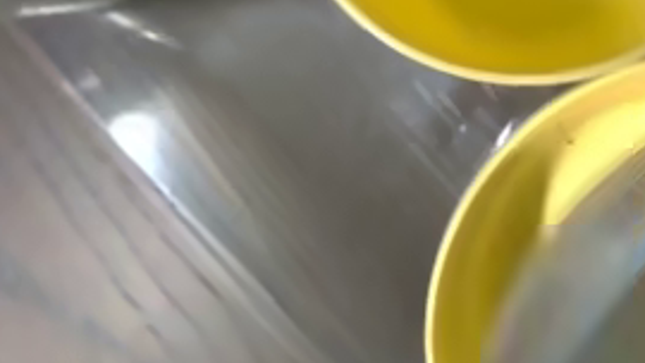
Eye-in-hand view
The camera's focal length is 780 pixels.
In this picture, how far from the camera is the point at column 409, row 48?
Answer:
4.8 inches.
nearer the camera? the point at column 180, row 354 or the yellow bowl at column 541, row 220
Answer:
The yellow bowl at column 541, row 220.
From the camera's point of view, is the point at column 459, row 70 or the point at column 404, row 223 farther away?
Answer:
The point at column 404, row 223.
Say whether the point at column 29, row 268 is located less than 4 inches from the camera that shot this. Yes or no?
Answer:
No.
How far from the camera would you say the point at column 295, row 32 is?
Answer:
8.6 inches.
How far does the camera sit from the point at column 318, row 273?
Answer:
9.0 inches.
